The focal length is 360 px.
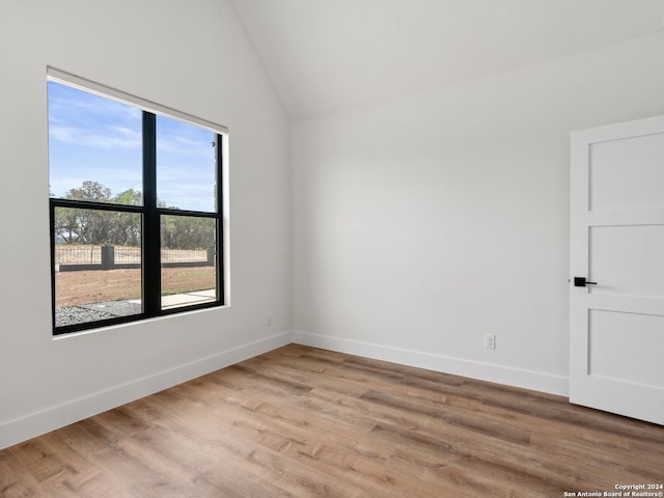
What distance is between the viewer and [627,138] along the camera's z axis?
2.53 meters

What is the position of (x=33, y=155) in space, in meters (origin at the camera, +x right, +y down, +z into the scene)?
(-1.91, -0.60, 2.29)

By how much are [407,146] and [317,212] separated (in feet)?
4.19

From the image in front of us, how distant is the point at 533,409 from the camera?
2650mm

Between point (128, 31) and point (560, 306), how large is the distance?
4.05m

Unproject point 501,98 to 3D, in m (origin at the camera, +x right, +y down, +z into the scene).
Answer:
(1.49, -1.33, 3.15)

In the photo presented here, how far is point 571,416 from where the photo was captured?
2.54 meters

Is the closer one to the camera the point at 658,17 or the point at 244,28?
the point at 658,17

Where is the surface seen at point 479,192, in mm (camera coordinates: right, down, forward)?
(1345, -515, 3258)

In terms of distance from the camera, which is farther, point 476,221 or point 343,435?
point 476,221

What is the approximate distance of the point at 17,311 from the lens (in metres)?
2.22

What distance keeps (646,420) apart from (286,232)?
362 cm

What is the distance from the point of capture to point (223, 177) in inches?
145

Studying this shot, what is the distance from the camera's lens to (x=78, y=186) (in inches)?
104

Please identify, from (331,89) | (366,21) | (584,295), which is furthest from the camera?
(331,89)

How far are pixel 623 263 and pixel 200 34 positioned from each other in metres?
3.97

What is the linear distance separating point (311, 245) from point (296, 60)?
2.04 m

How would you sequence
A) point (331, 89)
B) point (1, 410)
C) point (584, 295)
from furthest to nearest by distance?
point (331, 89)
point (584, 295)
point (1, 410)

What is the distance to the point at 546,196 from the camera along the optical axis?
296cm

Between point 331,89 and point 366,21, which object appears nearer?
point 366,21

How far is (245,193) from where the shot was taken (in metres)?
3.84

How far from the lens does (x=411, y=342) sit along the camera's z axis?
11.9 feet

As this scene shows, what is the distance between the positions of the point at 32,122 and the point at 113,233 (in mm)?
904
